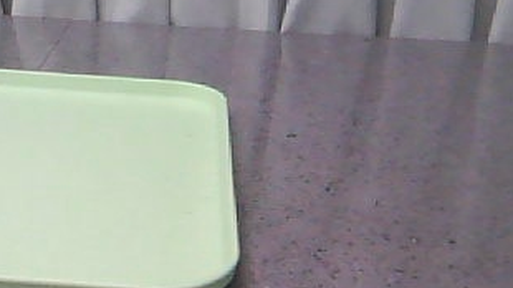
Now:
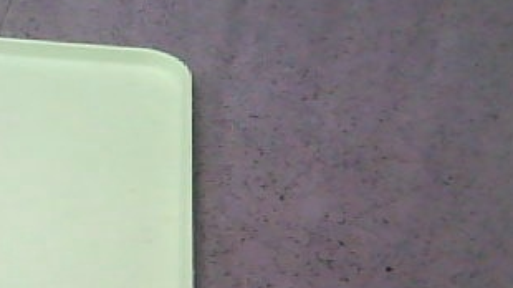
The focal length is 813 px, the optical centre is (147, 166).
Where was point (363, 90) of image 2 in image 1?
[402, 122]
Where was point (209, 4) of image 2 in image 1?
[240, 66]
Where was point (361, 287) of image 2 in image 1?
[423, 253]
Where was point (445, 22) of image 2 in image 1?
[479, 82]
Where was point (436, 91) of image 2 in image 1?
[478, 125]
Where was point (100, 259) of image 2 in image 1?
[134, 223]
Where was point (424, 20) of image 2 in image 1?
[457, 81]
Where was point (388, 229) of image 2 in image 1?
[445, 213]
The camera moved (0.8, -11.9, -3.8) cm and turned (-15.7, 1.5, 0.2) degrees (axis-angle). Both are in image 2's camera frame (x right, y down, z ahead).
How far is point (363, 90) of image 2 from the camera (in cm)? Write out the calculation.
In image 1: (402, 122)
Lens distortion: small
With the camera's turn undone = (402, 122) rotated by (15.7, -1.5, -0.2) degrees = (391, -110)
Disparity in y = -110 - 90 = -200 px
Pixels from centre = -110 - 166 = -276 px
Depth = (focal length * move down - pixels from centre * move ahead) / disparity = (813 * (-11.9) - (-276) * (-3.8)) / (-200) = (-9674.7 - 1048.8) / (-200) = -10723.5 / (-200) = 53.6 cm
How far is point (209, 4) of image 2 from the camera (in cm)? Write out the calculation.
In image 1: (240, 66)
Lens distortion: small
With the camera's turn undone = (240, 66) rotated by (15.7, -1.5, -0.2) degrees = (224, -174)
Disparity in y = -174 - 4 = -178 px
Pixels from centre = -174 - 166 = -340 px
Depth = (focal length * move down - pixels from centre * move ahead) / disparity = (813 * (-11.9) - (-340) * (-3.8)) / (-178) = (-9674.7 - 1292) / (-178) = -10966.7 / (-178) = 61.6 cm
